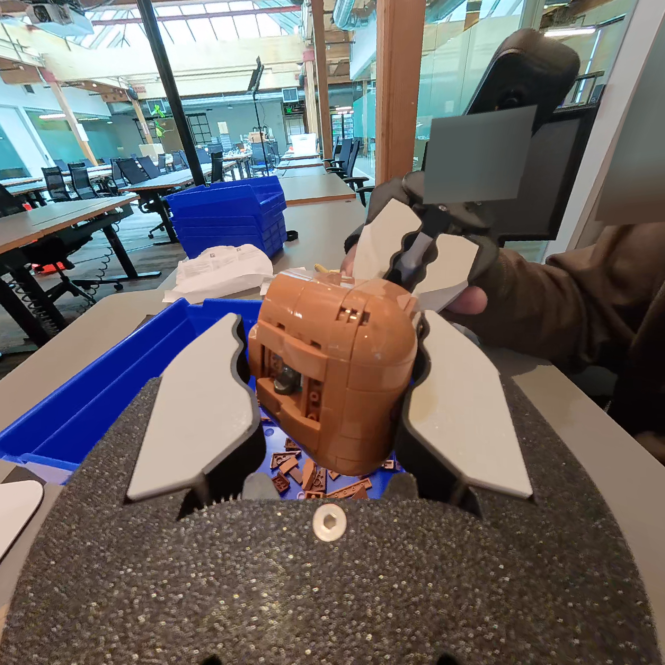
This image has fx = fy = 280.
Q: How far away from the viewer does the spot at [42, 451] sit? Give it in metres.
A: 0.2
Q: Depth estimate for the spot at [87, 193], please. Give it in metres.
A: 4.9
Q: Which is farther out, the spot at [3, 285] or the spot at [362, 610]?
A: spot at [3, 285]
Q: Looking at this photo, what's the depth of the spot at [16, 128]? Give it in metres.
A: 4.8
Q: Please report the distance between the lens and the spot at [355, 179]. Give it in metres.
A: 2.3
